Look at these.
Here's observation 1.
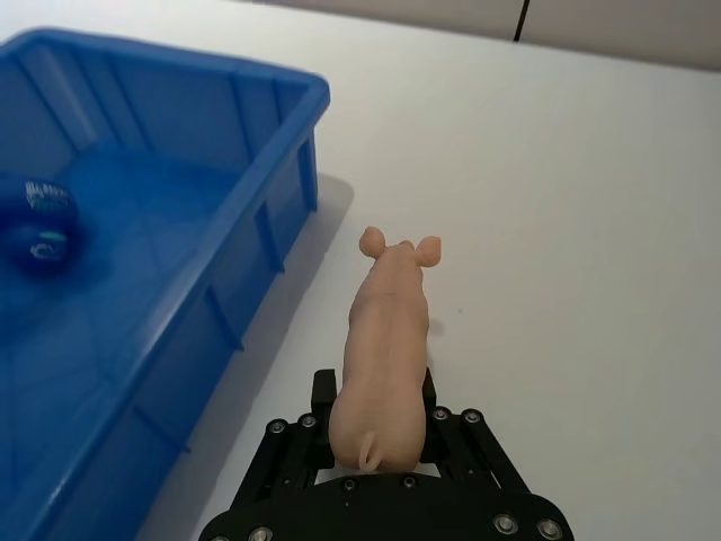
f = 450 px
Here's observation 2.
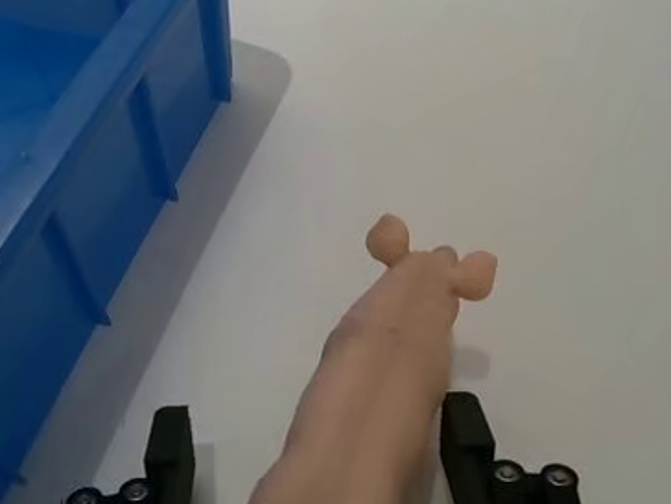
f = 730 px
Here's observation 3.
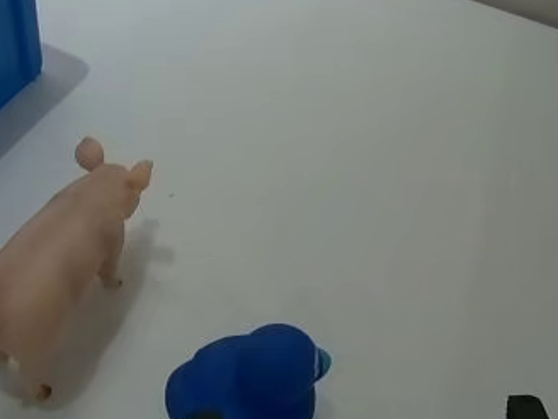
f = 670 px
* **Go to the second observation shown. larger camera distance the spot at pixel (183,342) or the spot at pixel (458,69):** spot at pixel (458,69)
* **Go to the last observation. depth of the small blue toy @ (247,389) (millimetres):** 202
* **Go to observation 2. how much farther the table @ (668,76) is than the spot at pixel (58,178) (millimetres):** 128
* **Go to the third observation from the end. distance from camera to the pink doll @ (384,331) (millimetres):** 151
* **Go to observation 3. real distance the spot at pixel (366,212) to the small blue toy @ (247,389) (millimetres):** 143
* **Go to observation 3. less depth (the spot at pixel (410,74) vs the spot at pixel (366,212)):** spot at pixel (366,212)
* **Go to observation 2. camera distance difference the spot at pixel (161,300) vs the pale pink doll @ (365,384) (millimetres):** 60
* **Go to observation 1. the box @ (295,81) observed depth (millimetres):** 215
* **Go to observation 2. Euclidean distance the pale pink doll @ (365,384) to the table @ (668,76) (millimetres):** 195
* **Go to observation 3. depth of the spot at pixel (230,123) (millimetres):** 358
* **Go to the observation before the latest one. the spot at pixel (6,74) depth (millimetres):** 258
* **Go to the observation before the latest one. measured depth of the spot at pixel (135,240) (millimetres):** 216
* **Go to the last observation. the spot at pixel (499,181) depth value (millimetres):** 354
